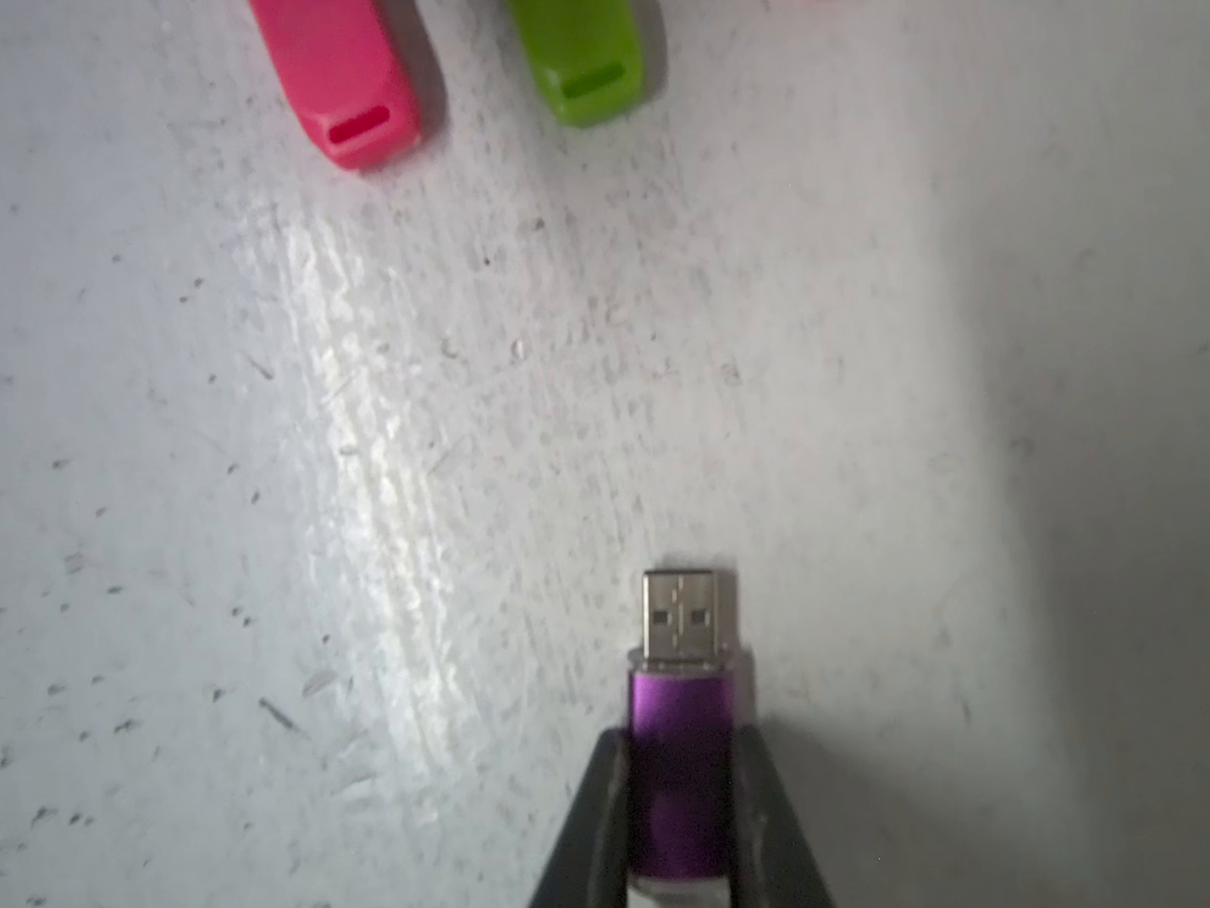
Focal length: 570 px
**Question:** Depth estimate for the purple usb drive at x=680, y=662, please. In cm, please. Round it.
**Answer:** approximately 9 cm

